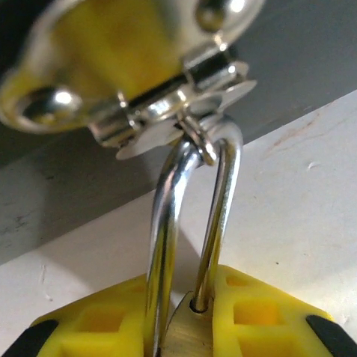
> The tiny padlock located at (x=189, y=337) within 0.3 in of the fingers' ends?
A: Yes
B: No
B
